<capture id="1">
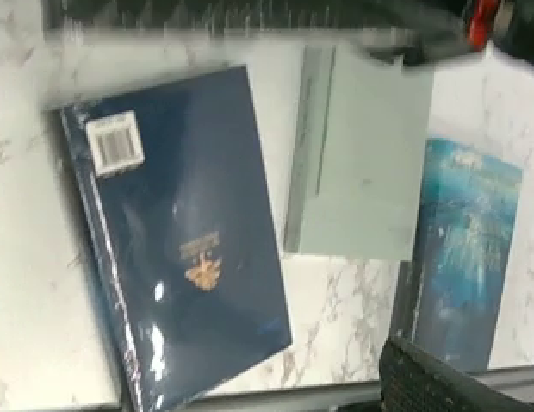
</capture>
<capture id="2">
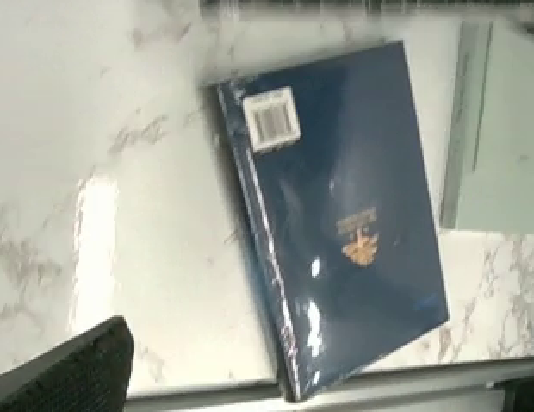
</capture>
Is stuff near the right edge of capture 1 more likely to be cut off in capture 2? yes
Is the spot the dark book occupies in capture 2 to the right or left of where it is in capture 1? right
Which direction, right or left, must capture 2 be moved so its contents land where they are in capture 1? left
